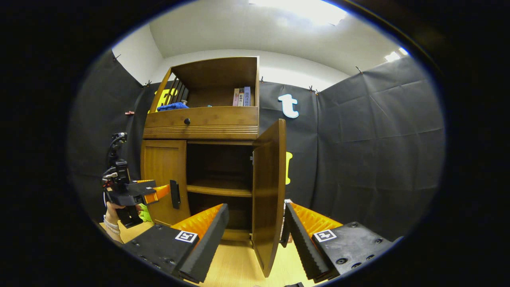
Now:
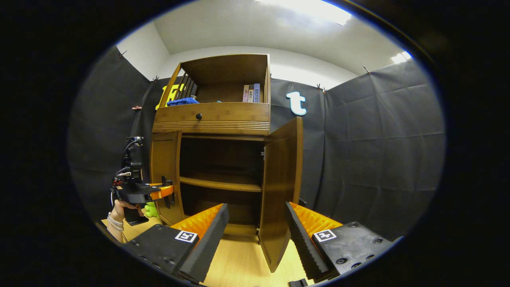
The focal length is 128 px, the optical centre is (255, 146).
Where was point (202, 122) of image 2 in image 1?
[190, 127]
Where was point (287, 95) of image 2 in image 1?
[279, 97]
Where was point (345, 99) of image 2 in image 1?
[337, 101]
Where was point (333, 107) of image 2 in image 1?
[326, 108]
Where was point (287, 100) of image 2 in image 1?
[278, 103]
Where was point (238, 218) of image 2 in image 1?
[233, 222]
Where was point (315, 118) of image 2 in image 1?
[307, 120]
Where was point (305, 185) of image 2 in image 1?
[299, 189]
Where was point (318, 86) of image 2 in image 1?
[310, 88]
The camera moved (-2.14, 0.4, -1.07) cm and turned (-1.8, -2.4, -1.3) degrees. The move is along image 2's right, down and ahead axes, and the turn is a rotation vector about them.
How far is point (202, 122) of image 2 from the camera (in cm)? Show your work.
In image 1: (190, 127)
Lens distortion: too large to triangulate
Estimated depth ≈ 47.4 cm
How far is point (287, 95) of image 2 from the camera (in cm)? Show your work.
In image 1: (279, 97)
Lens distortion: too large to triangulate
Estimated depth ≈ 108.6 cm
